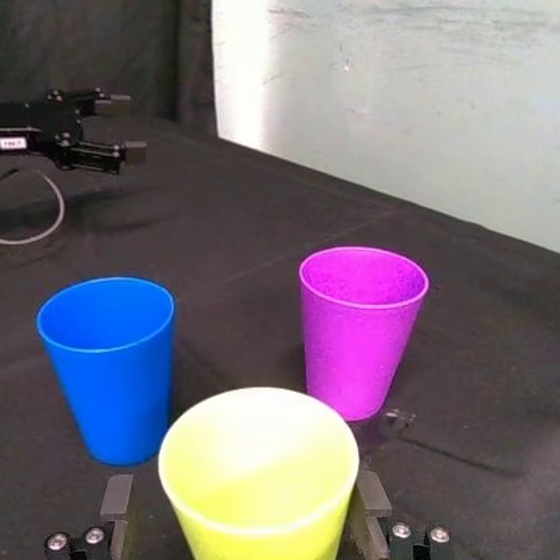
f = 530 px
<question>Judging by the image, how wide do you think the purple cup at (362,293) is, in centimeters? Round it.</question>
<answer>5 centimeters</answer>
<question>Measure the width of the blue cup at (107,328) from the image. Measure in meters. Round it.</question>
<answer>0.05 meters</answer>
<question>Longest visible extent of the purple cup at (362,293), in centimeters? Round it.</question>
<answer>9 centimeters</answer>
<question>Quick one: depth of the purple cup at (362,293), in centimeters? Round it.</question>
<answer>31 centimeters</answer>
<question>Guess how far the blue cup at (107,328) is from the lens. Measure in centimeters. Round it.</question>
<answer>28 centimeters</answer>
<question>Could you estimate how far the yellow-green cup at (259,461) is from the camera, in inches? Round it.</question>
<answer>7 inches</answer>
